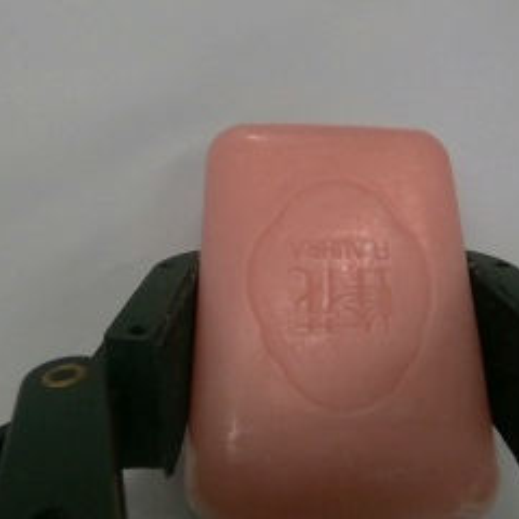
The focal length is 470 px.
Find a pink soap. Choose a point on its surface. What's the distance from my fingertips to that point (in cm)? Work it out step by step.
Where the fingertips would meet: pixel (319, 290), depth ≈ 11.4 cm
Pink soap: pixel (340, 427), depth ≈ 7.5 cm
Forward = object depth − fingertip depth = 7.5 − 11.4 = -3.9 cm
Right of the fingertips ≈ 0.0 cm
Down from the fingertips ≈ 1.9 cm
Straight-line distance = √(forward² + right² + down²) = √((-3.9)² + 0.0² + 1.9²) = 4.3 cm
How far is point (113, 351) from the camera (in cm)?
6.8
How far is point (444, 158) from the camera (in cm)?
9.4
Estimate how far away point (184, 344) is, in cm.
7.9
